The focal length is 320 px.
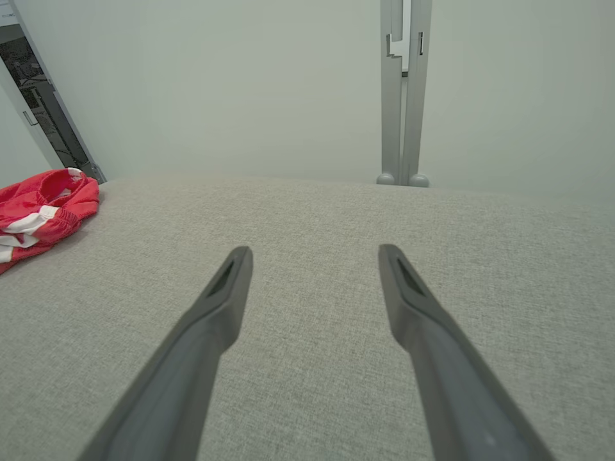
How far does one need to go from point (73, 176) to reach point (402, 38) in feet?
1.900

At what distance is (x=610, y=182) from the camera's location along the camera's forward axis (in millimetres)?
537

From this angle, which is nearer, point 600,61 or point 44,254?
point 44,254

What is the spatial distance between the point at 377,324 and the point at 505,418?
16.2 centimetres

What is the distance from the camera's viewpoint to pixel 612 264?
0.235 m

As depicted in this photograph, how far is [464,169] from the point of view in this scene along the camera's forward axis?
623mm

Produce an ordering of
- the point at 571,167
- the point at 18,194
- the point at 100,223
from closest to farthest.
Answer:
the point at 100,223 → the point at 18,194 → the point at 571,167

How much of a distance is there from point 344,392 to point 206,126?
755 mm

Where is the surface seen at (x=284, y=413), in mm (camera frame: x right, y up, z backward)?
(-13, -103, -177)

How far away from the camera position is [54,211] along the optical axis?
34.7 centimetres

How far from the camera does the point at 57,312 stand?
0.890ft

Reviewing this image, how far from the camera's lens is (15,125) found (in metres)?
0.701

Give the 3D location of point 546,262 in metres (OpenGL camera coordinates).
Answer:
(0.185, -0.025, -0.243)

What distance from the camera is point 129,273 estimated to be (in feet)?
0.979

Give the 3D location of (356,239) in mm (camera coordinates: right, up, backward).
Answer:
(45, -9, -293)

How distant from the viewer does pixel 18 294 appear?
30.2cm

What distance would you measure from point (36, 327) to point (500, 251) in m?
0.396

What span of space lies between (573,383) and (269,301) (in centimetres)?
19.2

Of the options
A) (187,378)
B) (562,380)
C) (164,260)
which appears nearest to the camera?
(187,378)

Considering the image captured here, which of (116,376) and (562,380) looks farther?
(116,376)

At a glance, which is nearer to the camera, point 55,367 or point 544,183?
point 55,367

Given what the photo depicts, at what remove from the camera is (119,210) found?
1.388ft

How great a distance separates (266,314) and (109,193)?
0.398 metres
